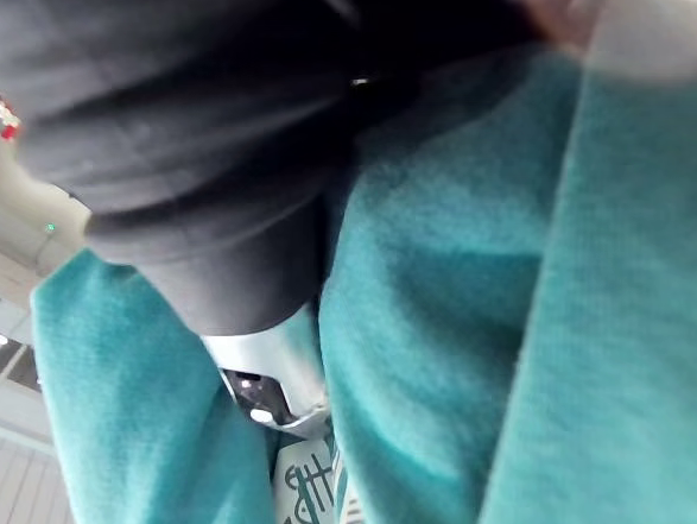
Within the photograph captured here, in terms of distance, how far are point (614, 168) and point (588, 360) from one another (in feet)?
0.100

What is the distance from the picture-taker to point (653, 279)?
0.046 metres

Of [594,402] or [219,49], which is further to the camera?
[594,402]

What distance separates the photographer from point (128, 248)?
5.3 cm

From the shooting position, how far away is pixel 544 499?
0.066 meters

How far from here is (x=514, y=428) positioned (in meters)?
0.070

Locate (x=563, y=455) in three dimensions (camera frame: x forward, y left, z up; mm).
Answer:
(66, -39, -36)

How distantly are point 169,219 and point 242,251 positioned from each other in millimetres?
12

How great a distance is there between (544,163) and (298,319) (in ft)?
0.160

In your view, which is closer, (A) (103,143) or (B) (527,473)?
(A) (103,143)

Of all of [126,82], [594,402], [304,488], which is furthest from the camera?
[304,488]

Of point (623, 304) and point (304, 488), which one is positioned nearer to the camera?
point (623, 304)

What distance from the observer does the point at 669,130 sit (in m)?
0.049

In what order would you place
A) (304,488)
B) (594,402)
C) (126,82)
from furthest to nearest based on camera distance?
(304,488)
(594,402)
(126,82)

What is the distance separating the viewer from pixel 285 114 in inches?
1.99

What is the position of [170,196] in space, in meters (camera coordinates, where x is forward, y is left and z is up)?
(0.052, 0.026, 0.010)

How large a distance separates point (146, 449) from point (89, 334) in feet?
0.093

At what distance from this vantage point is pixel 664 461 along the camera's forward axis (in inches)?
1.69

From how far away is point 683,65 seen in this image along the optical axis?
49 mm

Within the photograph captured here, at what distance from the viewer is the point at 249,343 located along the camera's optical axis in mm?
71

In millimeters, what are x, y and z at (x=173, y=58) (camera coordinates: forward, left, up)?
(41, 20, 24)

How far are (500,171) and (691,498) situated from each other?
4.7 centimetres

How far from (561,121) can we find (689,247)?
23mm
